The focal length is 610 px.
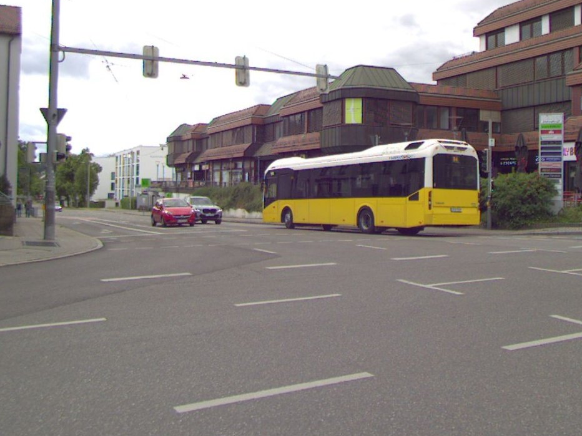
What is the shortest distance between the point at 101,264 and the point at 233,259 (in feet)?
8.37

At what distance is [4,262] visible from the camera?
12312 millimetres

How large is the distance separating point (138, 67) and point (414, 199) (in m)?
10.2

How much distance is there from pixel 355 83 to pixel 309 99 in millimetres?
7311

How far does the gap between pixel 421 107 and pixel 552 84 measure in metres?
9.15

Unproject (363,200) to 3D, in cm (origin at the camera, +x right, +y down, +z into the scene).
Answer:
(279, -67, 2370)

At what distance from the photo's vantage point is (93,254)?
45.2ft

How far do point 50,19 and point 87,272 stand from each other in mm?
10725

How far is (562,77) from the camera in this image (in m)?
35.9

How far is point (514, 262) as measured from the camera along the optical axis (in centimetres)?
1128

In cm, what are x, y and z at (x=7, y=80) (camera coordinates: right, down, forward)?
(-1789, -831, 3797)

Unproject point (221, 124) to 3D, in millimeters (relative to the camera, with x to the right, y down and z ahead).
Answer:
(-7832, -10179, 68797)

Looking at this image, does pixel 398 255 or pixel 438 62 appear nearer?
pixel 398 255

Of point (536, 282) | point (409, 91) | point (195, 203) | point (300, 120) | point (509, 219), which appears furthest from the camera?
point (300, 120)

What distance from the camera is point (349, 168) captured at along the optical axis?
1107 inches

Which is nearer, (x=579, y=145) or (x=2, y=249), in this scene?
(x=2, y=249)

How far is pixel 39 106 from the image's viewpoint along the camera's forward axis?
1849 centimetres

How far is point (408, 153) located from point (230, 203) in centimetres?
3319

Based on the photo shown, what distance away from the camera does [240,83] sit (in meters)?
21.1

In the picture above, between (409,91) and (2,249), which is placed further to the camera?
(409,91)

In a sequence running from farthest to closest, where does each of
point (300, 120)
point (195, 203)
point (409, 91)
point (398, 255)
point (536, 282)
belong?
point (300, 120) > point (409, 91) > point (195, 203) > point (398, 255) > point (536, 282)

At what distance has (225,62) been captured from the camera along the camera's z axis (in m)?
20.5

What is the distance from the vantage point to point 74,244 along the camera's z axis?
1638 centimetres
